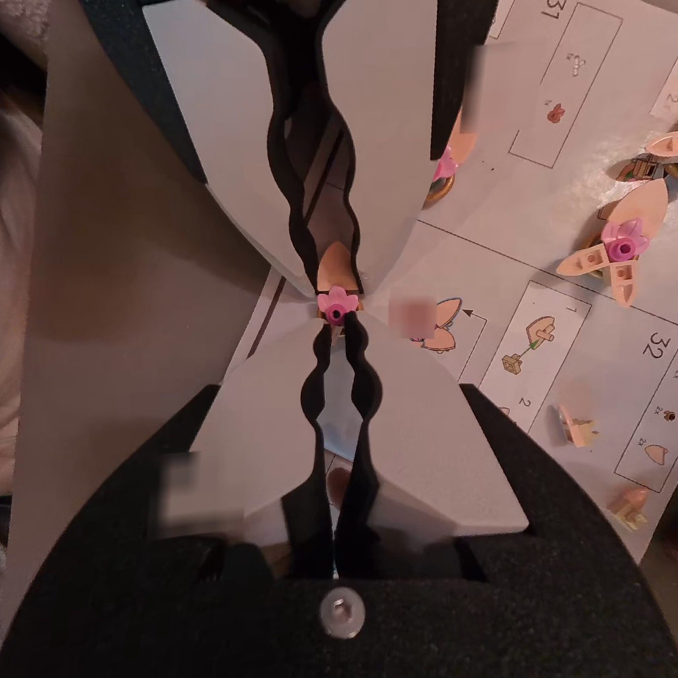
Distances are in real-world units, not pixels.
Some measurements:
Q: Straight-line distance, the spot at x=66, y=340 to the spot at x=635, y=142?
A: Best guess: 0.246 m.
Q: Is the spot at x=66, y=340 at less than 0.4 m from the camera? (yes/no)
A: yes
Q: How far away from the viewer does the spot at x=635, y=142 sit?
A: The camera is 0.138 m from the spot at x=635, y=142.
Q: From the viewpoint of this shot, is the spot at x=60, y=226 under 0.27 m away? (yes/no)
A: yes
